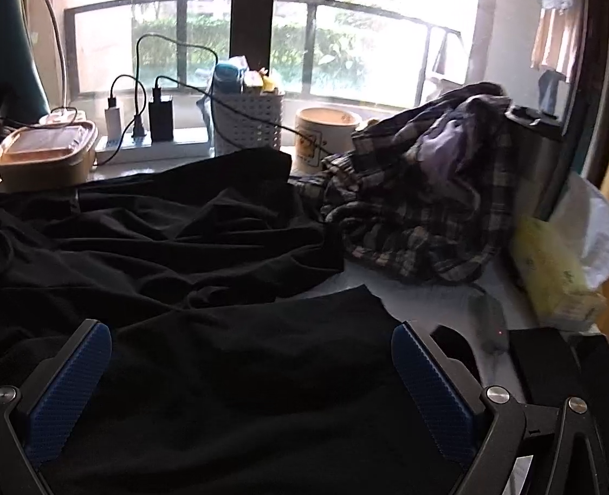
Give the depth of the point at (124,470) relative to the camera. Use a full sentence.
=> From the look of it, the point at (124,470) is 13.8 centimetres from the camera.
Find the depth of the plaid shirt at pixel (429,192). Use a full sentence.
=> From where the picture was taken, the plaid shirt at pixel (429,192) is about 29.7 centimetres away.
Ranking the point at (289,430) and the point at (460,231) by distance from the camera, which comes out farther? Use a full sentence.
=> Of the point at (289,430) and the point at (460,231), the one with the larger depth is the point at (460,231).
Is the point at (257,344) at less than 30 centimetres from the camera? (yes/no)
=> yes
quick q: the point at (354,168) under 70 centimetres from the cam? (yes/no)
=> yes
